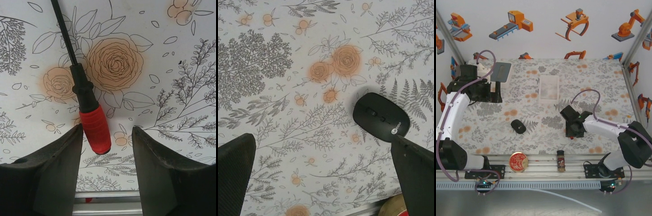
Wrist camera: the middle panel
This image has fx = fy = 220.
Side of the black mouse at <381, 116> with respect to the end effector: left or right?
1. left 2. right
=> 2. right
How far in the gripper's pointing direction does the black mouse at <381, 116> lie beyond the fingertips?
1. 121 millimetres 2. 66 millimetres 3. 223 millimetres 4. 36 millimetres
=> 1. 121 millimetres
